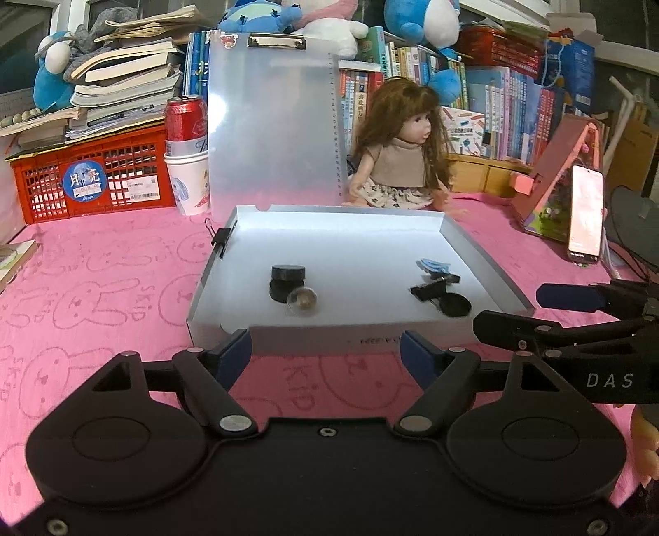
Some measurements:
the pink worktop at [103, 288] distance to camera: 274 millimeters
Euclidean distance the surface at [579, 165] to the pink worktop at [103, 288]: 723 millimeters
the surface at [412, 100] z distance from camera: 417 millimeters
